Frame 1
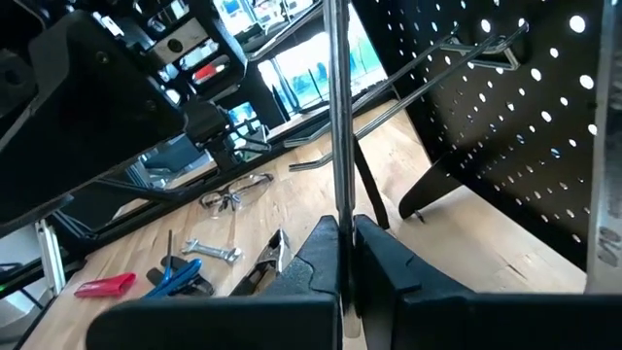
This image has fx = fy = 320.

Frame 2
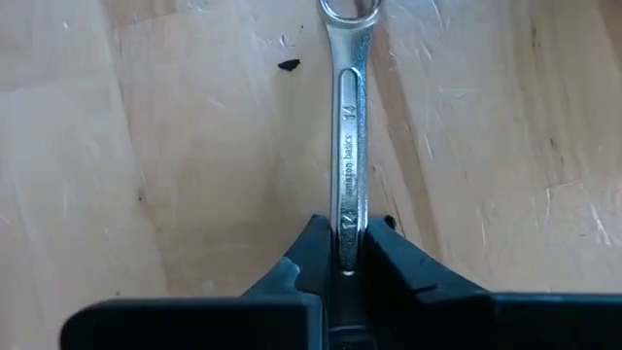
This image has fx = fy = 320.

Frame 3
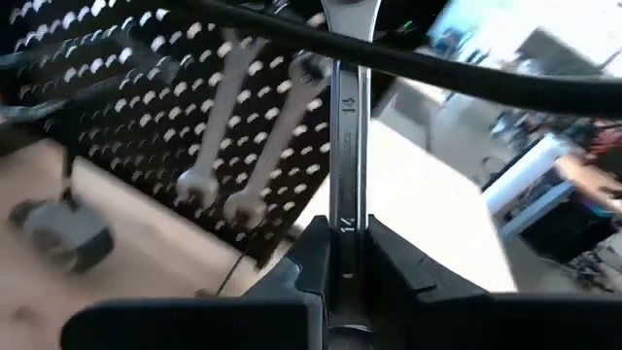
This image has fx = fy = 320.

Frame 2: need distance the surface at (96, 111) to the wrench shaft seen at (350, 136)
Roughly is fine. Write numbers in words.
eight centimetres
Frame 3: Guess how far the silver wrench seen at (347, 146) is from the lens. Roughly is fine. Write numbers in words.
nine centimetres
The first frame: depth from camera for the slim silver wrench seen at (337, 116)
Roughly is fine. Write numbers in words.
nine centimetres
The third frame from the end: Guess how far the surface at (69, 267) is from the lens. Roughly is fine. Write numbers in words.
sixty-one centimetres
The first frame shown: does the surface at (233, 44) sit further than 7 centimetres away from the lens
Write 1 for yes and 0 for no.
1
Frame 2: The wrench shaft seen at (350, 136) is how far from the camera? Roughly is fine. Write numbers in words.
nine centimetres
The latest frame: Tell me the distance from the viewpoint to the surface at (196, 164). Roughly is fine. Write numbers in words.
thirty centimetres
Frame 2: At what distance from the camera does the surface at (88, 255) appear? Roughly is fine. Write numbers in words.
nine centimetres
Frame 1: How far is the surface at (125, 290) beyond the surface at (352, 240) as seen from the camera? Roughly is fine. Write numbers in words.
thirty-eight centimetres
